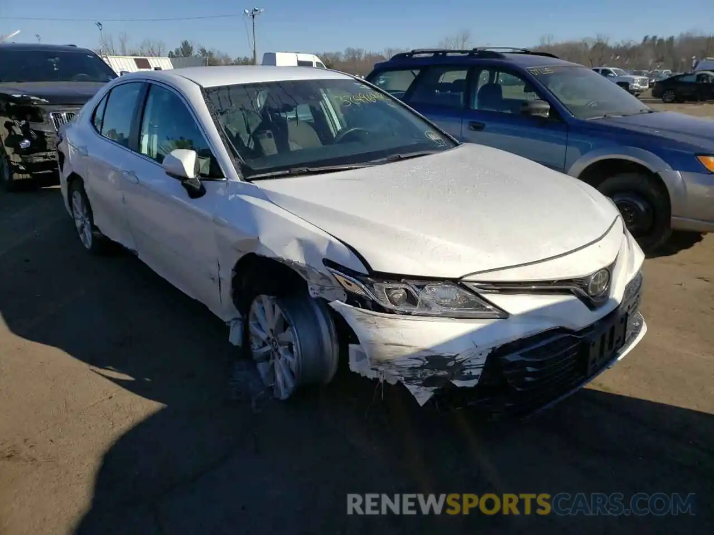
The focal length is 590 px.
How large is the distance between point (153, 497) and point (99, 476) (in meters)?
0.32

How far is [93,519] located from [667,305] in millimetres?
3811

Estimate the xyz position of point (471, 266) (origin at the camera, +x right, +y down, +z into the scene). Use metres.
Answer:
(0.46, 0.00, 2.39)

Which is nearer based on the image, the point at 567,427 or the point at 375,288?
the point at 375,288

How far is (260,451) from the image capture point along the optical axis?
9.03 ft

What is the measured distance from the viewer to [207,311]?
13.9ft

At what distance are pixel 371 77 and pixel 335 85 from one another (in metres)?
3.52

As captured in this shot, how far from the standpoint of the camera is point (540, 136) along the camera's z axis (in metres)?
5.67

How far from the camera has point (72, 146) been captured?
515 centimetres

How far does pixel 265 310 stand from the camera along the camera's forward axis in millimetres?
3023

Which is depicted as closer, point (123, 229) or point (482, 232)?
point (482, 232)

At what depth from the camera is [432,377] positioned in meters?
2.37

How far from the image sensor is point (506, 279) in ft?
7.83

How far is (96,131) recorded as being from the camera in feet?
15.8

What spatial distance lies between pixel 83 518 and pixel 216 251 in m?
1.38

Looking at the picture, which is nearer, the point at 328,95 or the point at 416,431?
the point at 416,431

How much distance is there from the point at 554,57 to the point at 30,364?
243 inches

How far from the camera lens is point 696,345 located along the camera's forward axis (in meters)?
3.60

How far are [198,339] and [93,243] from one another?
210 centimetres

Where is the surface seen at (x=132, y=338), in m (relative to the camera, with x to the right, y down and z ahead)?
(-1.47, 0.47, 3.88)

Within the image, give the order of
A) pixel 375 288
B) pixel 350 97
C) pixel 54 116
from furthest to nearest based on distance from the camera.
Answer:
1. pixel 54 116
2. pixel 350 97
3. pixel 375 288

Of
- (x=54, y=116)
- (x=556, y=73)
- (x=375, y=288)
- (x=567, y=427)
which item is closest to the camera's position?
(x=375, y=288)

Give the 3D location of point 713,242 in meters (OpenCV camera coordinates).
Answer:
(3.40, -0.24, 5.65)
